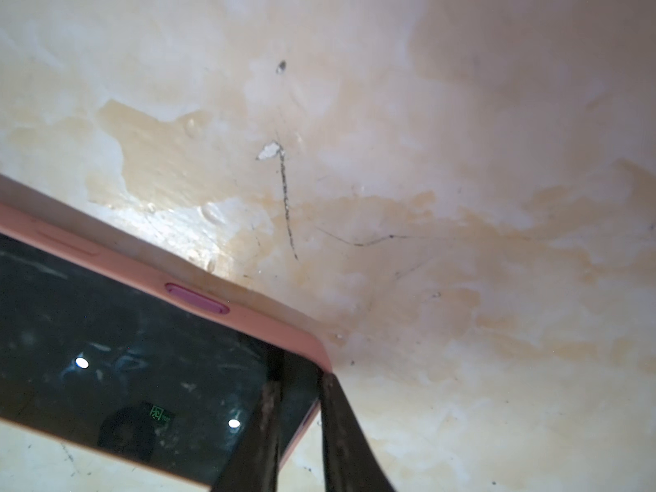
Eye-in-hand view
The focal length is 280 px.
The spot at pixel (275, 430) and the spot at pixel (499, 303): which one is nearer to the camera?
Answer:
The spot at pixel (275, 430)
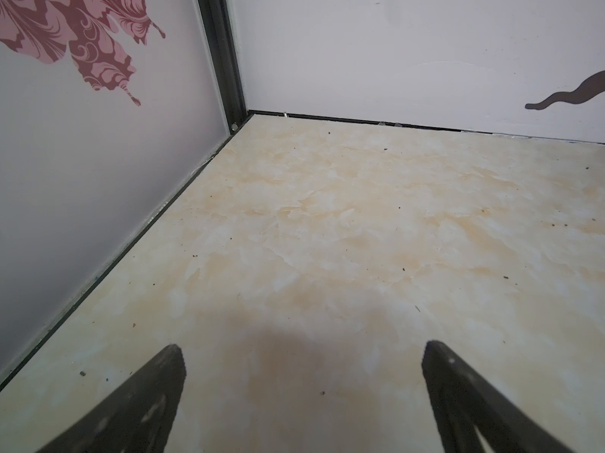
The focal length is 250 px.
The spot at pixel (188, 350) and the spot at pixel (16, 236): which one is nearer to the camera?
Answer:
The spot at pixel (188, 350)
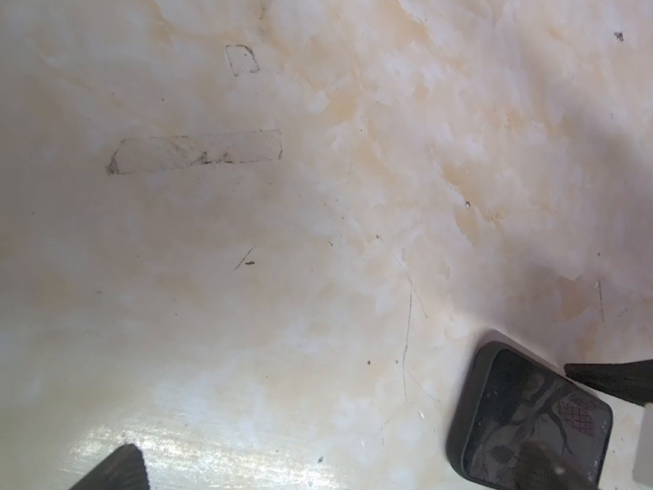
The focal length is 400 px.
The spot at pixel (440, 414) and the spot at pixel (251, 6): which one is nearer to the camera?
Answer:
The spot at pixel (251, 6)
